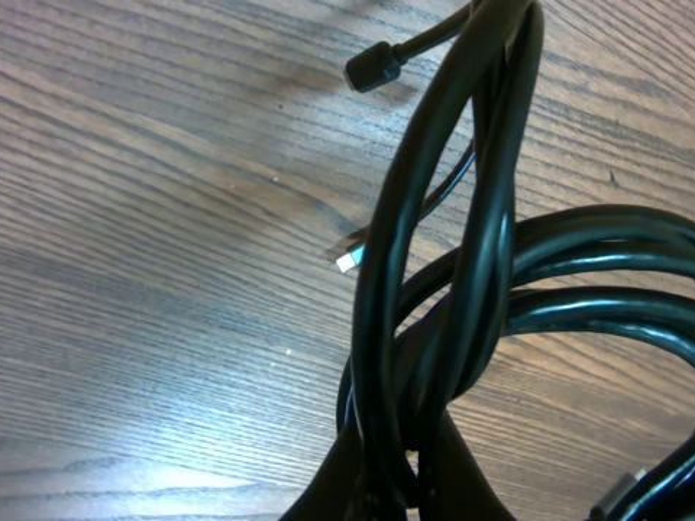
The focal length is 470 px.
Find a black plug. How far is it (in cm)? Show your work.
Location: (374, 67)
Edges: (347, 80), (398, 55)
Apparent size = sqrt((398 - 347)^2 + (80 - 55)^2) = 57 px
True size ≈ 2.5 cm
Distance from the camera = focal length * true size / apparent size = 470 * 2.5 / 57 = 20.6 cm
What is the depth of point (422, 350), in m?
0.08
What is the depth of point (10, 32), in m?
0.18
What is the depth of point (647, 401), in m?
0.31
